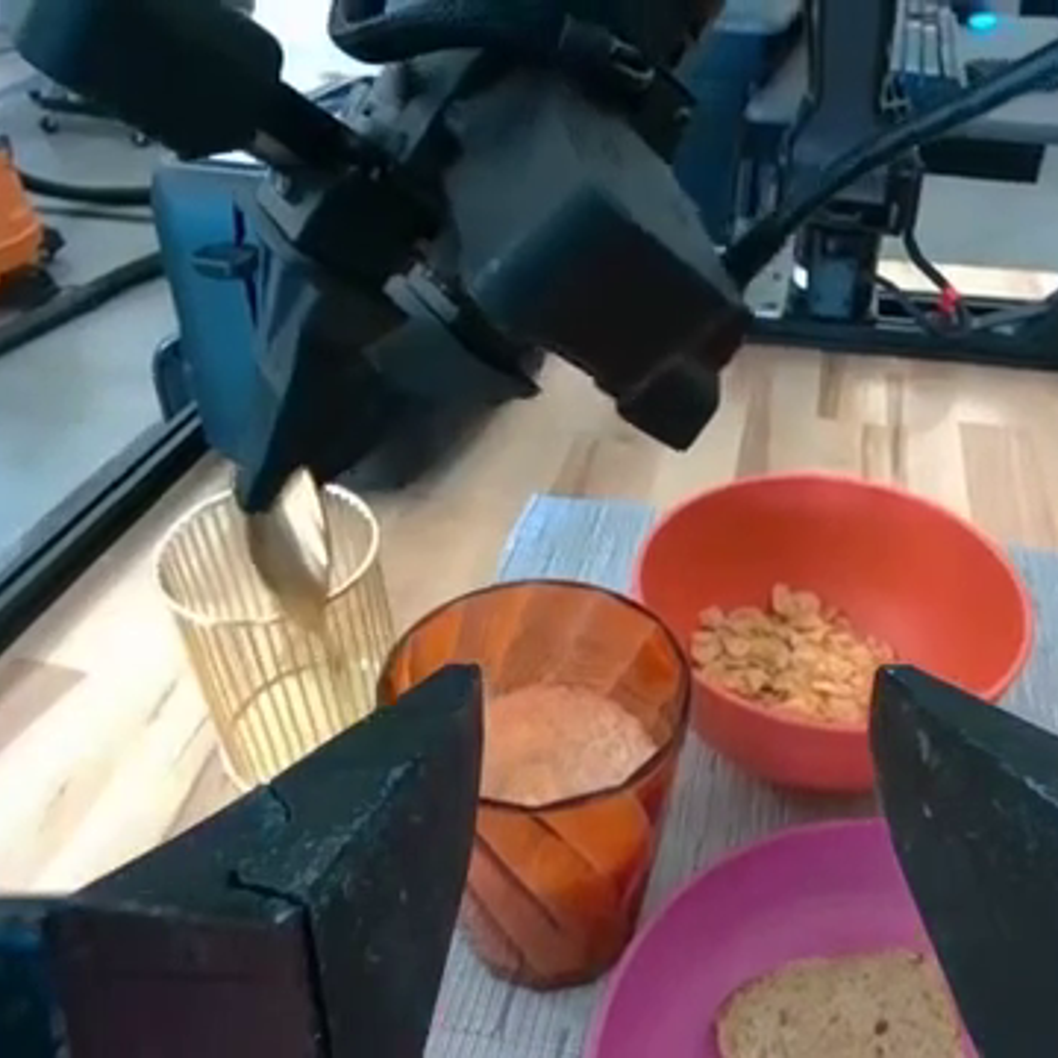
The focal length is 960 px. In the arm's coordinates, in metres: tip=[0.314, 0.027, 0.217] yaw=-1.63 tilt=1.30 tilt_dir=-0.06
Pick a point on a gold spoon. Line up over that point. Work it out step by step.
Gold spoon: pixel (298, 533)
Where the gripper would land: below the image
Gap right in the image ~ -0.092 m
Gap up in the image ~ 0.137 m
Image right, in the arm's axes = (cos(yaw), sin(yaw)) = (cos(-1.63), sin(-1.63)) = (-0.059, -0.998)
Image up, in the arm's axes = (-sin(yaw), cos(yaw)) = (0.998, -0.059)
Move = gap right * image right + gap up * image up = -0.092 * (-0.059, -0.998) + 0.137 * (0.998, -0.059) = (0.142, 0.084) m
Target = tip + move = (0.314, 0.027) + (0.142, 0.084) = (0.456, 0.111) m
Length of the move = sqrt(0.142**2 + 0.084**2) = 0.165 m
Lined up before moving (within 0.02 m)? 0.165 >= 0.02, so no
